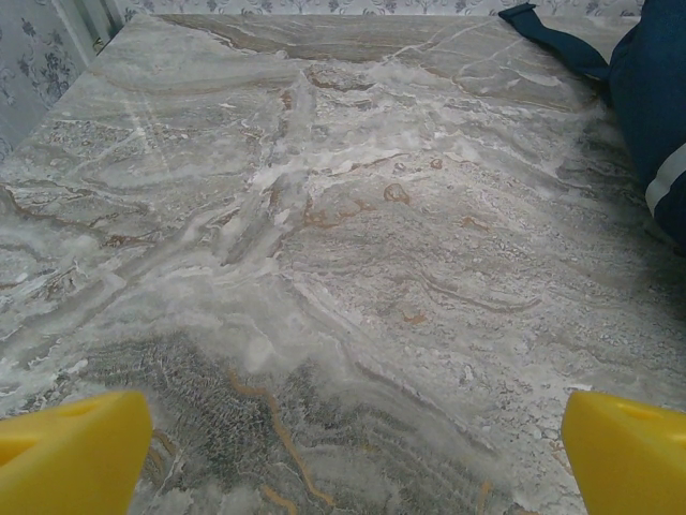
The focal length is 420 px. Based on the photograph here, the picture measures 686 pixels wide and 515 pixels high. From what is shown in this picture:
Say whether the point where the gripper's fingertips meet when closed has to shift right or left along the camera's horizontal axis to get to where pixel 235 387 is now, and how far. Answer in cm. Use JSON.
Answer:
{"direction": "left", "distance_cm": 4.2}

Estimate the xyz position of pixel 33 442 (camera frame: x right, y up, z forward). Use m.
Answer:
(-0.053, -0.032, 0.072)

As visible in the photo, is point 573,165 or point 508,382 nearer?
point 508,382

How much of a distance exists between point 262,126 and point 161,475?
0.20m

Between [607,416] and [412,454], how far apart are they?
8.0 cm

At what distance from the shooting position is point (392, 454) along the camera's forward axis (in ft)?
0.47

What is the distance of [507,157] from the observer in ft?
0.78

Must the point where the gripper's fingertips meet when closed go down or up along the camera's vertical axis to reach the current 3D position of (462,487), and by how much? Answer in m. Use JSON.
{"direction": "down", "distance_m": 0.041}

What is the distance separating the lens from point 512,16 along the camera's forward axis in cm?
34.4

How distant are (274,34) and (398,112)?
0.476 ft

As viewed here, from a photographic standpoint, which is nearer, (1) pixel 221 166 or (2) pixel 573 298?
(2) pixel 573 298

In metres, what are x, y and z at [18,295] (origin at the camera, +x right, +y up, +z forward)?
(-0.144, -0.017, 0.186)

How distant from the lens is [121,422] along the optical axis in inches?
3.33

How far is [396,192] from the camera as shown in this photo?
0.22m

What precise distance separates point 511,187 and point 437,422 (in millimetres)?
133

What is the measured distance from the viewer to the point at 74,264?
196mm

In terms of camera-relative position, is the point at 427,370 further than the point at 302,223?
No

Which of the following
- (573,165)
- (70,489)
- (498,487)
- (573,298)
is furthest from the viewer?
(573,165)

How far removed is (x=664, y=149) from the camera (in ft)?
0.55

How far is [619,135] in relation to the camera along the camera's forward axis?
0.811 feet

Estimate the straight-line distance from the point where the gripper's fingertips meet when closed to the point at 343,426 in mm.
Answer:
62

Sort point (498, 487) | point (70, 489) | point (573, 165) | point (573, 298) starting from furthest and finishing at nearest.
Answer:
point (573, 165) → point (573, 298) → point (498, 487) → point (70, 489)

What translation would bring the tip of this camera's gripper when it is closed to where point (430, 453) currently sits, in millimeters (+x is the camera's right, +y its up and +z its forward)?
(29, -32, 50)

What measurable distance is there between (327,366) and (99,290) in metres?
0.11

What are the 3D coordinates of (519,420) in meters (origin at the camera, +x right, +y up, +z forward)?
(0.064, -0.058, 0.149)

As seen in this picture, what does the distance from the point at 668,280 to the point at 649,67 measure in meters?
0.09

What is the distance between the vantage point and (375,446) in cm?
14.5
